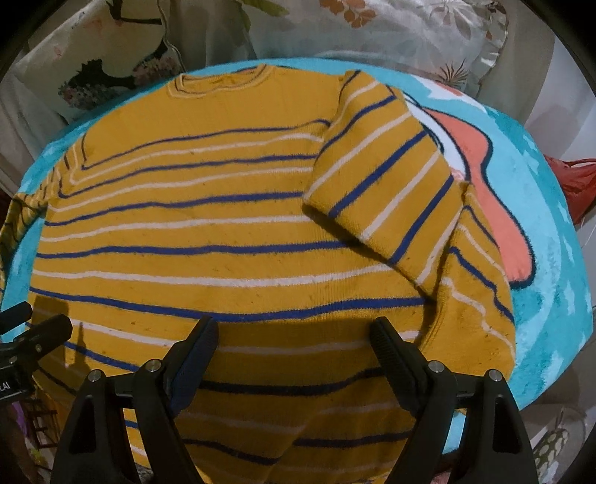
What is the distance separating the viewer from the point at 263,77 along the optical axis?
0.218 meters

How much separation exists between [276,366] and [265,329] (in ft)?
0.067

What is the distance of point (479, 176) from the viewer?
6.73 inches

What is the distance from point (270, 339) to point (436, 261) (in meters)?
0.107

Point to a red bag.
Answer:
(574,182)

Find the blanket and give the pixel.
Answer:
(551, 268)

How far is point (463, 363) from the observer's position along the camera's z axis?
0.314ft

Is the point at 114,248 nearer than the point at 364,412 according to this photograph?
No

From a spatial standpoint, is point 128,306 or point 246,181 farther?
point 246,181

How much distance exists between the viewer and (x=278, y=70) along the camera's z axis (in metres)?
0.222

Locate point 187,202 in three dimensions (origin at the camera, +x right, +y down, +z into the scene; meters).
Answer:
(-0.078, -0.039, 0.152)

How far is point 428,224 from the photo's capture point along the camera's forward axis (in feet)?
0.418

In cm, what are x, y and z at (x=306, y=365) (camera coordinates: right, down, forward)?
(0.6, 5.4, 10.4)

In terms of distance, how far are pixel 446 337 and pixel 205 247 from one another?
15.4 cm

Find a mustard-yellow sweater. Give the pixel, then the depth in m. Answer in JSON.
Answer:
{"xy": [209, 238], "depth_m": 0.140}

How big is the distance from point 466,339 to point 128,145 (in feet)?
1.154

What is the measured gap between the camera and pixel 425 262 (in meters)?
0.121

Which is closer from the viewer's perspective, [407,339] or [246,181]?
[407,339]

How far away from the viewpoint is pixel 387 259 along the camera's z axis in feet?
0.396

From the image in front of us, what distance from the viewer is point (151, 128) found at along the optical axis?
0.195 m
